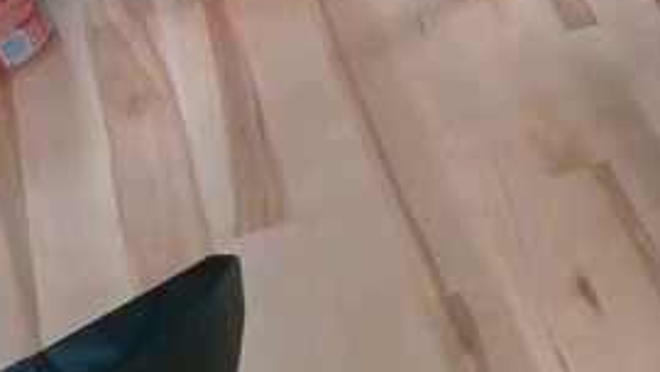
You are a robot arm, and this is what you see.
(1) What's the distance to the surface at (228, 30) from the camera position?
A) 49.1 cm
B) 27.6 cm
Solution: A
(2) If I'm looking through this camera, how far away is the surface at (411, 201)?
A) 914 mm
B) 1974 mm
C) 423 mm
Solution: C
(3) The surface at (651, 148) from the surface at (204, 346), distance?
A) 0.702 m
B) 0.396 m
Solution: B
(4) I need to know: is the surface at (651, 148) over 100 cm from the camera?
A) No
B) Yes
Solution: A
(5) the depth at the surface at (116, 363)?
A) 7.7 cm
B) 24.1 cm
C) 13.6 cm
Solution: A
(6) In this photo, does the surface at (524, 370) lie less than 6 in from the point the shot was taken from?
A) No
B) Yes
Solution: A
